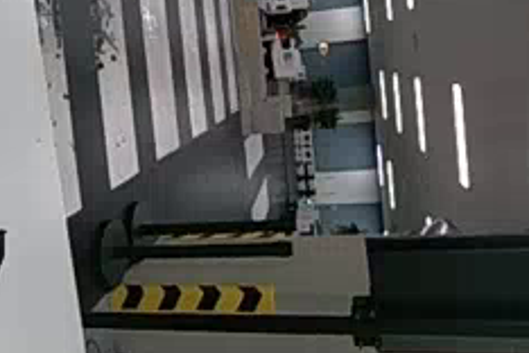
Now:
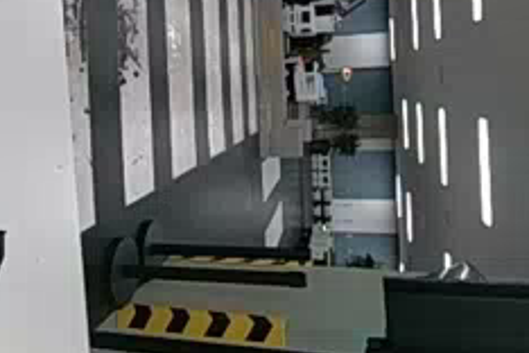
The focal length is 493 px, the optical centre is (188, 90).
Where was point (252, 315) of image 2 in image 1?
[241, 286]
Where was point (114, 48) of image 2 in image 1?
[89, 33]
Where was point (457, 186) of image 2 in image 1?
[435, 152]
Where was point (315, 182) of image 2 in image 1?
[298, 157]
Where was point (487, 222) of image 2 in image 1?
[464, 185]
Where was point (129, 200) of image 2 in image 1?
[115, 182]
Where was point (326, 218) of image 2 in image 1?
[311, 191]
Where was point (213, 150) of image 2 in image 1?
[195, 130]
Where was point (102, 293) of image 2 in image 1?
[94, 276]
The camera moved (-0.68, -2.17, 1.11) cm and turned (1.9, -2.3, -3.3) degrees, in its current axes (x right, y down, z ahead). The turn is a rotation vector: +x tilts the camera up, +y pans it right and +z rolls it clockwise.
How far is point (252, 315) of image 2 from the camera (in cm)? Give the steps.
Same point in image 1: (241, 286)
Lens distortion: small
With the camera's turn undone = (241, 286) rotated by (-1.9, 2.3, 3.3) degrees = (250, 310)
Shift in y = 310 − 315 = -5 px, too small to triangulate
Estimated depth ≈ 220.0 cm
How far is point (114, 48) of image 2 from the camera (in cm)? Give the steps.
Same point in image 1: (89, 33)
Lens distortion: small
With the camera's turn undone = (89, 33) rotated by (-1.9, 2.3, 3.3) degrees = (113, 45)
Shift in y = 45 − 48 = -3 px, too small to triangulate
Estimated depth ≈ 244.9 cm
